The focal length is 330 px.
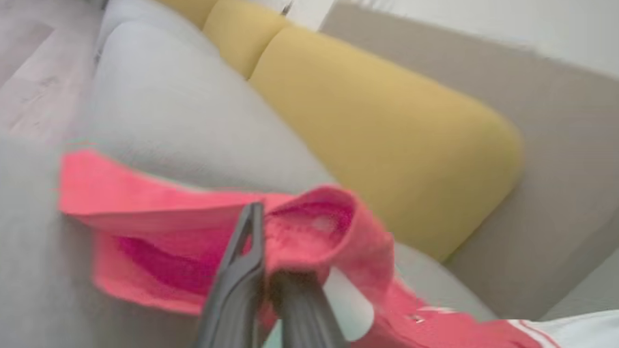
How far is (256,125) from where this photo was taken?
0.79m

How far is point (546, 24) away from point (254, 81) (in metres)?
1.12

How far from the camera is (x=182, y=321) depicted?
0.659ft

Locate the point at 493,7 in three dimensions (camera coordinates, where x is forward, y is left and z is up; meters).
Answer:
(1.445, -0.733, 0.669)

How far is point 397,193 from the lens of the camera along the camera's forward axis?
2.630ft

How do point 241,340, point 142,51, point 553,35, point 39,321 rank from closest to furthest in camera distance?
point 241,340 < point 39,321 < point 142,51 < point 553,35

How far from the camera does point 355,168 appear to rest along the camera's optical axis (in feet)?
2.98

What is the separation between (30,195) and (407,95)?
826mm

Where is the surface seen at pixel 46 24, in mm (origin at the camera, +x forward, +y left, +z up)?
(1682, 1461, 847)

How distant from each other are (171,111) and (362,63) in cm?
65.9

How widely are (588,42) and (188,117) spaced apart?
127.1 cm

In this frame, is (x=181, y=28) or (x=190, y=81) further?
(x=181, y=28)

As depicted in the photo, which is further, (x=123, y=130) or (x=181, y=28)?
(x=181, y=28)

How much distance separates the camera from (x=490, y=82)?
3.494ft

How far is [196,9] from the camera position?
242.5 cm

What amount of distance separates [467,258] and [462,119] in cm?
40.2

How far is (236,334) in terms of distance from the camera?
6.1 centimetres

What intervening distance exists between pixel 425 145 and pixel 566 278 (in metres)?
0.48

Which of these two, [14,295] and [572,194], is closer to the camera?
[14,295]

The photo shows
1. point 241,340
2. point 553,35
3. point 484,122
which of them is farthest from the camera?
point 553,35

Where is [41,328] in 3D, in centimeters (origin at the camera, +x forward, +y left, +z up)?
(14.7, 13.5, -7.9)

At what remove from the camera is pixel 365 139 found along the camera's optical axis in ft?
3.01

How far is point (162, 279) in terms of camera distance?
0.21 m
